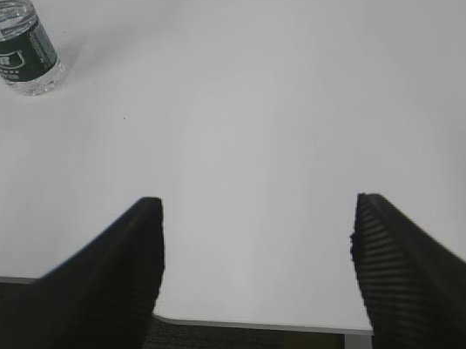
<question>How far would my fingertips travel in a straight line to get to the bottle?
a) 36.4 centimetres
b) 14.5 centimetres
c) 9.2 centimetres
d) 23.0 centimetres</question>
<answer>a) 36.4 centimetres</answer>
